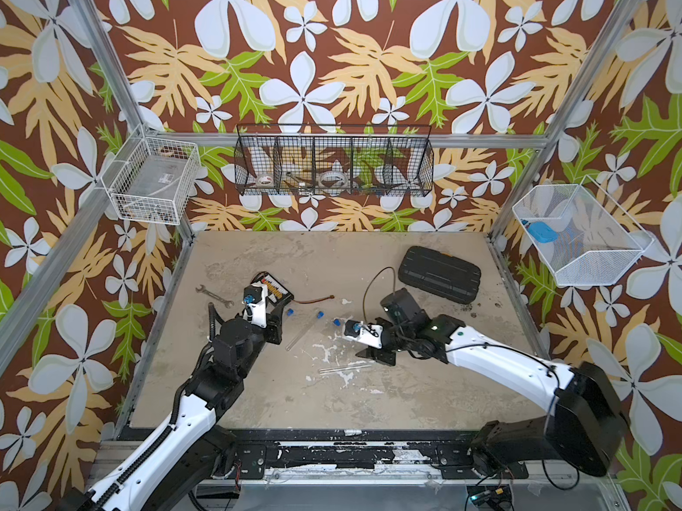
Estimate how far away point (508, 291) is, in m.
1.098
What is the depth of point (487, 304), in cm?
103.6
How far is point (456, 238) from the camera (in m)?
1.235
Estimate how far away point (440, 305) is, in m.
1.037
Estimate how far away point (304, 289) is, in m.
1.070
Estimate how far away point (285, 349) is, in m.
0.932
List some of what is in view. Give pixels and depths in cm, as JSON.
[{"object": "silver open-end wrench", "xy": [227, 303], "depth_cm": 103.1}, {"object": "red black power cable", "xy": [332, 296], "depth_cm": 104.8}, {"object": "black plastic case", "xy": [423, 269], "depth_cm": 105.0}]
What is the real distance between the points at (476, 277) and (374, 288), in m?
0.328
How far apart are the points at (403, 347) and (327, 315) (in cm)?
35.3
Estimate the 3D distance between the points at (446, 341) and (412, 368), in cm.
37.9
